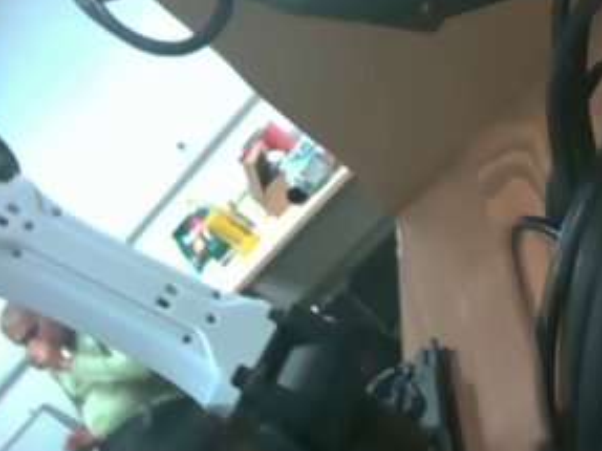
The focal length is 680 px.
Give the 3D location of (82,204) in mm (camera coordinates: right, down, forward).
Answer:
(-787, -84, 2739)

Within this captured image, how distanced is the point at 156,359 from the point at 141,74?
2.22m

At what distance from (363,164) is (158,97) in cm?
172.5

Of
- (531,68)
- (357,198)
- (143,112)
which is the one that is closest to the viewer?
(531,68)

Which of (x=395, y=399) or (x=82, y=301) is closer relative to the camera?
(x=82, y=301)

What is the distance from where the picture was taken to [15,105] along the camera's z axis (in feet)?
8.58

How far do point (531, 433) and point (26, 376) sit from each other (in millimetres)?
2747

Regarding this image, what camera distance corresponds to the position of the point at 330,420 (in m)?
0.42

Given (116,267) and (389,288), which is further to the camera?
(389,288)

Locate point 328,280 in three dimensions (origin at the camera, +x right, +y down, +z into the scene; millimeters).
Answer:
(106, 188, 2409)

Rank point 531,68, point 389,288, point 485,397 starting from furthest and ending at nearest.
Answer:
point 389,288
point 531,68
point 485,397

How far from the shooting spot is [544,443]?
419mm

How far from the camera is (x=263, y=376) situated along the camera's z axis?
414 millimetres

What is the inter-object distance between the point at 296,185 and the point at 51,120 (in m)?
1.02

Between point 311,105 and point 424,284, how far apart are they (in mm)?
311

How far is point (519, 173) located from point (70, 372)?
2.18m

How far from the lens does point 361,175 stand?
3.168 feet

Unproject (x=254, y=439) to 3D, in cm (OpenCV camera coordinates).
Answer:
(-2.3, 12.0, 40.3)

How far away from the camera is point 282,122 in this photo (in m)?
2.37

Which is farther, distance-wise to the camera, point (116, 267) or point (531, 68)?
point (531, 68)

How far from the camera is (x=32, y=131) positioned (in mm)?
2647

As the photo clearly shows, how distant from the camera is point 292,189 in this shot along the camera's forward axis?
7.136 feet

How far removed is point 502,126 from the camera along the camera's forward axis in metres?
0.85
